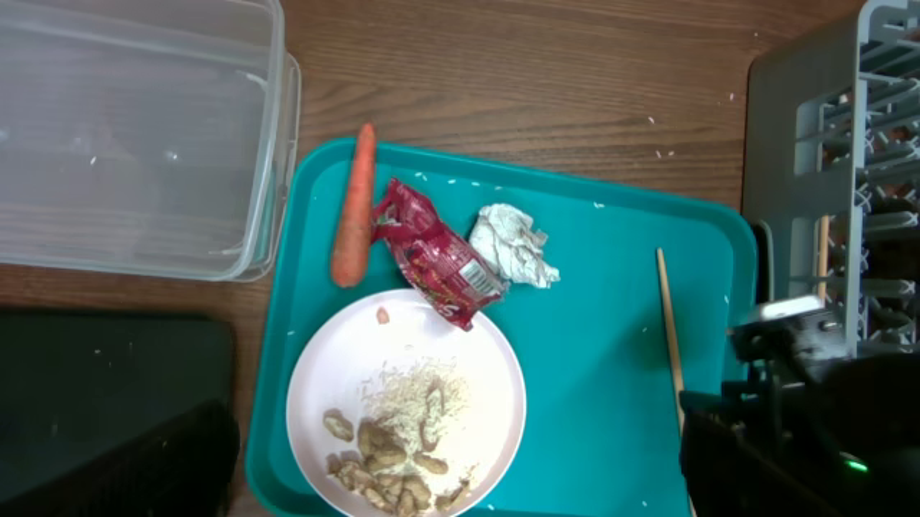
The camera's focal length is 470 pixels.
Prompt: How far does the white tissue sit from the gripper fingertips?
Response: About 0.275 m.

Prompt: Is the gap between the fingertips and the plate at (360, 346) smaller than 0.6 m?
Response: Yes

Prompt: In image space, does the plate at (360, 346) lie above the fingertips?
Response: Yes.

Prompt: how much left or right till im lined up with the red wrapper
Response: Best guess: 0.015 m to the left.

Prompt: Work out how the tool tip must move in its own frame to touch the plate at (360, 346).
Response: Move the gripper 0.081 m to the left, 0.156 m down and 0.235 m forward.

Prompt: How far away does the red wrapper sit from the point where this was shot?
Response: Close to 0.375 m.

